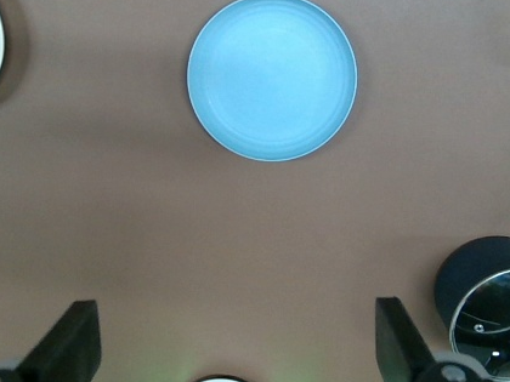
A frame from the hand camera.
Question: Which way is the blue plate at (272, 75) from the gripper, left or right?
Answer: right

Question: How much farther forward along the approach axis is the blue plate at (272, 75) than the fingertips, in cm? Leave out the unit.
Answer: 42.0

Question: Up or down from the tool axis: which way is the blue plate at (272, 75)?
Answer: up

